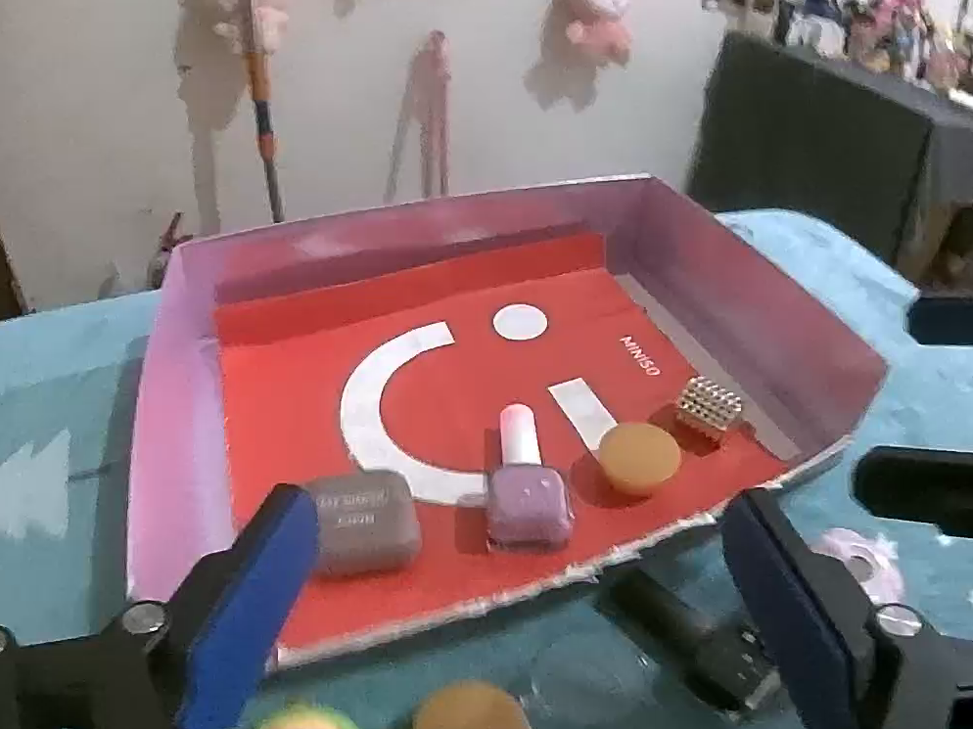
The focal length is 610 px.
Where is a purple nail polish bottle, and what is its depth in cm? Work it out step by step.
Position in the image: (530, 505)
Opposite edges: (489, 477), (561, 477)
Size in pixels = 561 - 489 = 72 px
Physical size ≈ 3.0 cm
Distance = focal length * physical size / size in pixels = 610 * 3.0 / 72 = 25.4 cm
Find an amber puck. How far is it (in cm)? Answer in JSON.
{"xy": [470, 726], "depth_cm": 16.8}
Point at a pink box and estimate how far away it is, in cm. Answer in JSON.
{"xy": [807, 377], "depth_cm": 30.0}
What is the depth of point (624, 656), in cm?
20.6
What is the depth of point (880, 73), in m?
1.277
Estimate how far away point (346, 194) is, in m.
1.318
